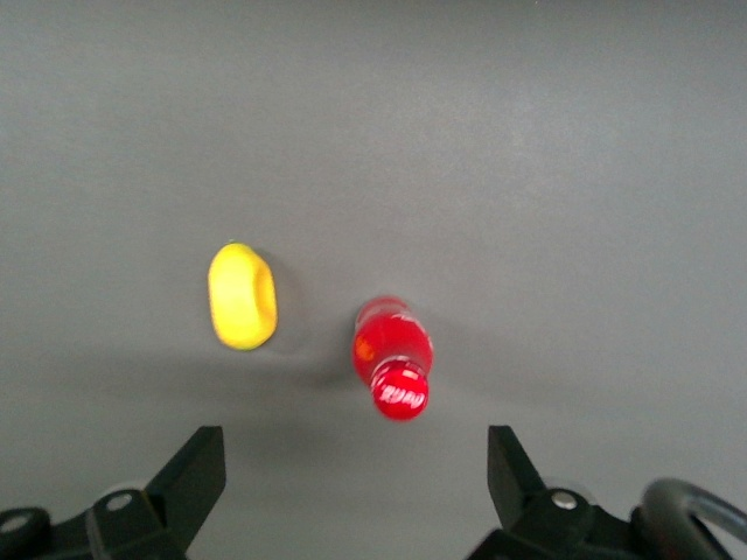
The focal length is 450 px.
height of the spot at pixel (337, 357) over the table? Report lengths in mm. 0
